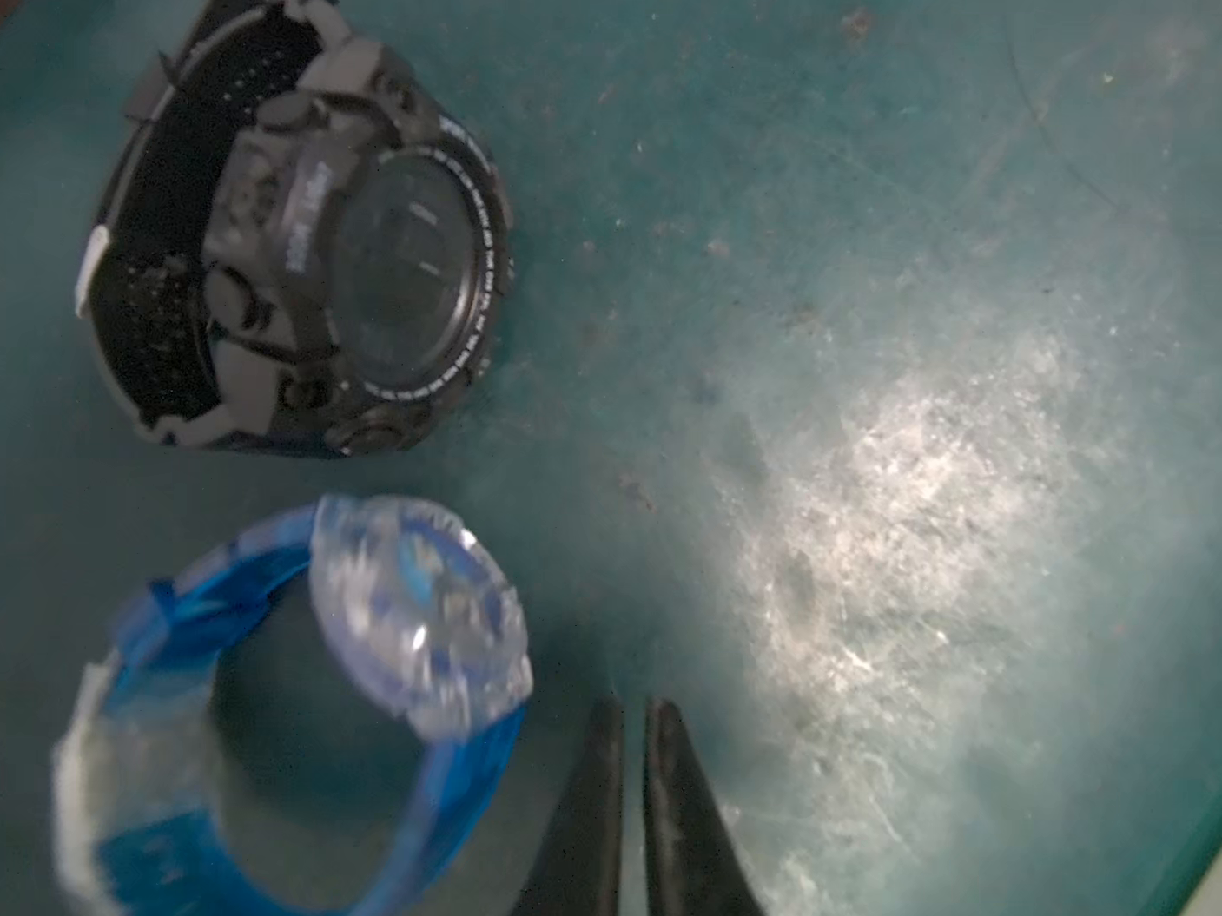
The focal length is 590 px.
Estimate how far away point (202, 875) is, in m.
0.105
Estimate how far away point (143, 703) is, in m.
0.107
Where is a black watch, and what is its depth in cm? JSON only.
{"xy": [316, 236], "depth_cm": 7.4}
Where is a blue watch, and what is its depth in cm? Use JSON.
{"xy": [299, 715], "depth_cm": 11.4}
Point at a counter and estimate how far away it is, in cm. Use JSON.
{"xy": [984, 219], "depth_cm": 11.8}
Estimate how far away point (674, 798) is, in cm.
7.2
